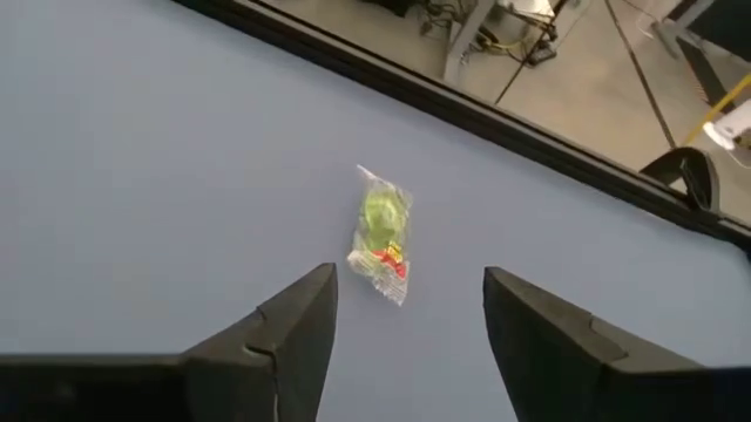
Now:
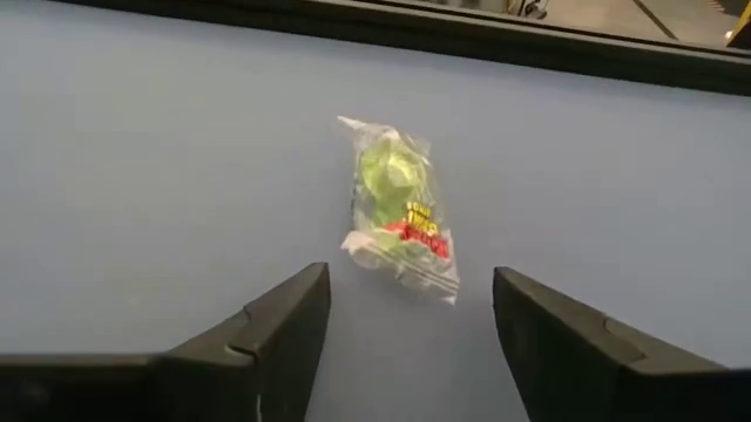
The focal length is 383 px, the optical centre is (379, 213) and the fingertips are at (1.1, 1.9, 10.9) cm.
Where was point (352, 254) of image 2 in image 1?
[352, 265]
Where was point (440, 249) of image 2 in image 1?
[401, 271]
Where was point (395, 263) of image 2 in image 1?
[374, 275]
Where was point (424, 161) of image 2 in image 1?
[405, 213]
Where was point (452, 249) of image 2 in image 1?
[407, 272]
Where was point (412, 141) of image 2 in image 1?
[402, 196]
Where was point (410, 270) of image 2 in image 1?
[381, 280]
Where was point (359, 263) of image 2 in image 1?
[355, 270]
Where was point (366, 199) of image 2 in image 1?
[364, 228]
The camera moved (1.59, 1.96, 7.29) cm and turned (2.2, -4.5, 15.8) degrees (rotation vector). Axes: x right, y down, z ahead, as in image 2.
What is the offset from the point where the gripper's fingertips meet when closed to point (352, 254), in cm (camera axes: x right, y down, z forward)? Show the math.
Match in image 1: (352, 265)
Lens distortion: small
Corrected for the turn = (352, 265) rotated by (-2.2, 4.5, -15.8) degrees = (399, 281)
Parallax in x = 399 - 352 = 47 px
Pixels from centre = 399 - 379 = 20 px
Depth = (focal length · move right - pixels from centre · move ahead) / parallax = (383 · 1.59 - 20 · 7.29) / 47 = (608.97 - 145.8) / 47 = 463.17 / 47 = 9.9 cm
Right of the camera = (x - centre x) · depth / focal length = (352 - 379) · 9.9 / 383 = -0.7 cm
Down from the camera = (y - centre y) · depth / focal length = (254 - 213) · 9.9 / 383 = 1.1 cm
Offset = (right, down, depth) - fingertips = (-0.7, 1.1, 9.9) - (1.1, 1.9, 10.9) = (-1.8, -0.8, -1.0) cm
Would the fingertips close on that exact spot? maybe
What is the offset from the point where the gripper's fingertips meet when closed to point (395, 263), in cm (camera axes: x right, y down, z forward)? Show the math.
Match in image 1: (374, 275)
Lens distortion: small
Corrected for the turn = (374, 275) rotated by (-2.2, 4.5, -15.8) degrees = (423, 285)
Parallax in x = 423 - 395 = 28 px
Pixels from centre = 423 - 379 = 44 px
Depth = (focal length · move right - pixels from centre · move ahead) / parallax = (383 · 1.59 - 44 · 7.29) / 28 = (608.97 - 320.76) / 28 = 288.21 / 28 = 10.3 cm
Right of the camera = (x - centre x) · depth / focal length = (395 - 379) · 10.3 / 383 = 0.4 cm
Down from the camera = (y - centre y) · depth / focal length = (263 - 213) · 10.3 / 383 = 1.3 cm
Offset = (right, down, depth) - fingertips = (0.4, 1.3, 10.3) - (1.1, 1.9, 10.9) = (-0.7, -0.6, -0.6) cm
Would the fingertips close on that exact spot? yes
